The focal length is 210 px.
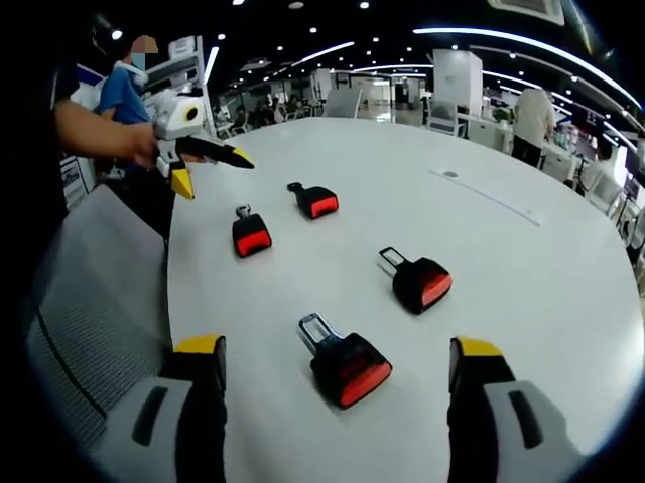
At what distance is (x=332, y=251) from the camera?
0.883 feet

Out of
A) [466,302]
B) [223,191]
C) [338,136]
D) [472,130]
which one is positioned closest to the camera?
[466,302]

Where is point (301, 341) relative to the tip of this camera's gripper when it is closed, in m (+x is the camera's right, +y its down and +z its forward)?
(-0.030, 0.024, 0.053)

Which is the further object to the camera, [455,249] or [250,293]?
[455,249]

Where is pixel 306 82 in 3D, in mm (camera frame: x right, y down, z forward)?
(-742, -5172, 5199)

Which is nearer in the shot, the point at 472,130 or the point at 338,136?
the point at 338,136

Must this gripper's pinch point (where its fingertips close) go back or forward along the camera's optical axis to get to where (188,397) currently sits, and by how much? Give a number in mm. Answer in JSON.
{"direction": "back", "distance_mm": 75}

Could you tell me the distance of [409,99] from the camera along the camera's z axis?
14.989 ft

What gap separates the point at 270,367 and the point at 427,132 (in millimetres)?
1117

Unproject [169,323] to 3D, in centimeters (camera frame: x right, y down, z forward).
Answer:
(-19.8, 9.5, 19.4)

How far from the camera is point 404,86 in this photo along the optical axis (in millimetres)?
4489

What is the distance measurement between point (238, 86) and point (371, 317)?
7602mm

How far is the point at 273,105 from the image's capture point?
4.917 metres

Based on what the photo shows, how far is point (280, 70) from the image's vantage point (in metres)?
4.895

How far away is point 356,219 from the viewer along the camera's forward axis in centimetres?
31.6

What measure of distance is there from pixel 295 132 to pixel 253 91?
6357 mm

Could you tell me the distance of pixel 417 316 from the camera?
0.185 m

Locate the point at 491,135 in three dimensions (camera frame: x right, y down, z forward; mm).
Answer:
(2182, -1513, 1977)

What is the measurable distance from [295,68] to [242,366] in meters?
7.491

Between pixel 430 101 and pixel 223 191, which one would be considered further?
pixel 430 101

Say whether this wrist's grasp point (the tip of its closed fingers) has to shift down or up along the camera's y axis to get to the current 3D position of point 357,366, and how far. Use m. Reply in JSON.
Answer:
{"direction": "down", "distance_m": 0.021}

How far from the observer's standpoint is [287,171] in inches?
20.30

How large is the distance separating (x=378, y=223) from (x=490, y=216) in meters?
0.212

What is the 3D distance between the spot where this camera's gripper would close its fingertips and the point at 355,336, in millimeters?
32

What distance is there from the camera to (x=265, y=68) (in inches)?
186.03

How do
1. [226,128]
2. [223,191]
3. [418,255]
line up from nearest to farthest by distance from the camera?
1. [418,255]
2. [223,191]
3. [226,128]

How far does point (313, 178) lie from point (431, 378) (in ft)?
1.411
